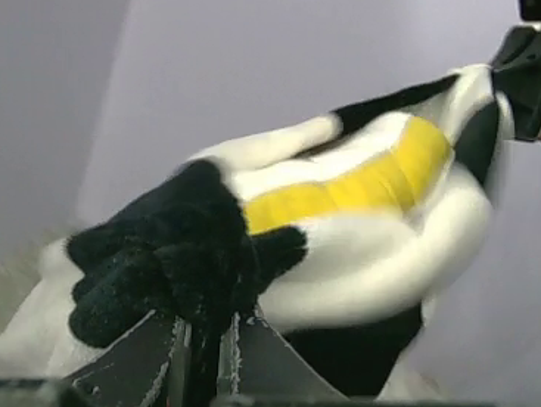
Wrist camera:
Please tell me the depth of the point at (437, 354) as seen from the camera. about 102.0 cm
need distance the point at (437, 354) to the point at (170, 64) about 68.6 cm
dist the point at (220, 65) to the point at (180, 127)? about 14.0 cm
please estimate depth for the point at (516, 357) about 97.1 cm
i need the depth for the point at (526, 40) about 53.2 cm
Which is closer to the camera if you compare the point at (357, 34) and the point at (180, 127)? the point at (357, 34)
